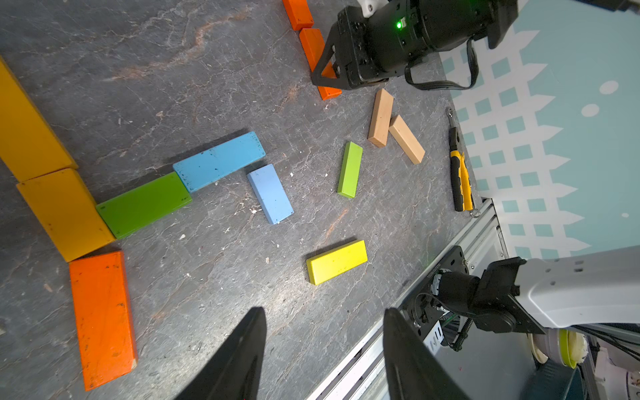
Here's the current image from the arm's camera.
Could you estimate how far the green block at (141, 206) is from the camera?
~7.4 in.

Is the separation between the yellow painted block at (332, 263) and the tool tip below 10 in? Answer yes or no.
Yes.

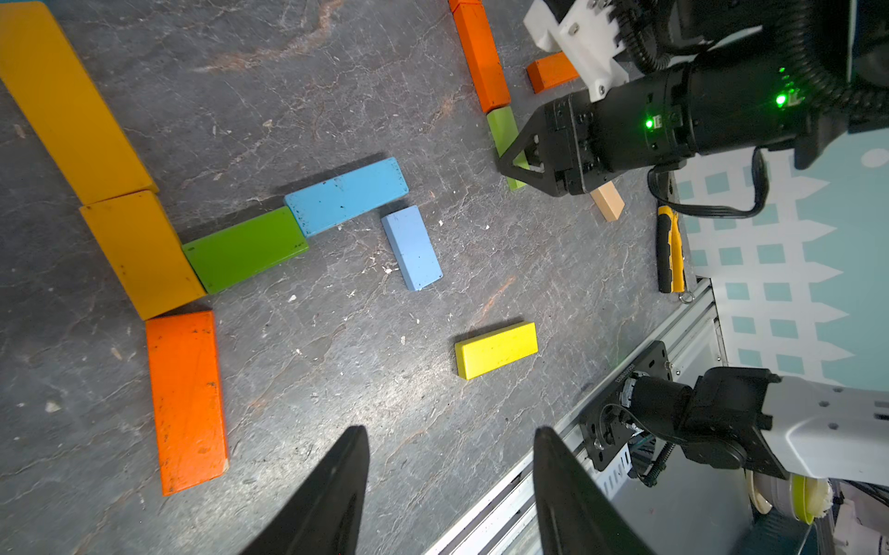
Could you estimate how far the green block at (236, 253) is from the camera?
~7.3 in.

Is the separation between the yellow painted block at (128, 222) and the tool tip below 10 in? Answer yes or no.
Yes.

